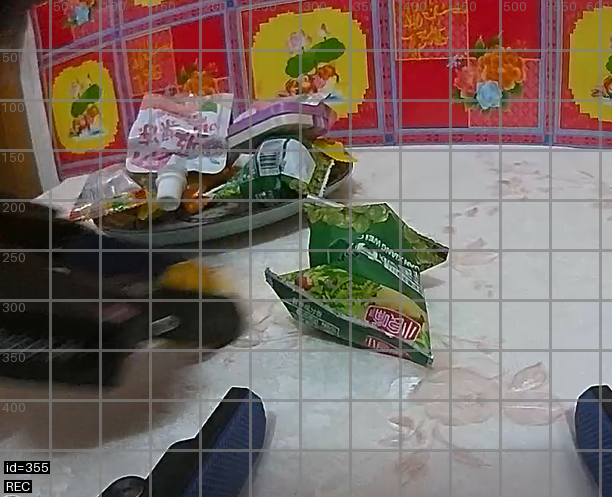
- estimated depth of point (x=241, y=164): 31 centimeters
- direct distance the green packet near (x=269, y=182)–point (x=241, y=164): 6 centimeters
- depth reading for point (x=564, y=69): 34 centimeters
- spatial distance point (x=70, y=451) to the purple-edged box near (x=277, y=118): 20 centimeters
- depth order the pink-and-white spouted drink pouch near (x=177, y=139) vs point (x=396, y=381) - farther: the pink-and-white spouted drink pouch near (x=177, y=139)
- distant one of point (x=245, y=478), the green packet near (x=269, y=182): the green packet near (x=269, y=182)
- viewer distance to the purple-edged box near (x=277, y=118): 26 centimeters
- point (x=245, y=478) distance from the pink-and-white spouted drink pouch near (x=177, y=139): 23 centimeters
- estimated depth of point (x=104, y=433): 14 centimeters
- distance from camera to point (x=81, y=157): 55 centimeters
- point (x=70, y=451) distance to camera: 13 centimeters
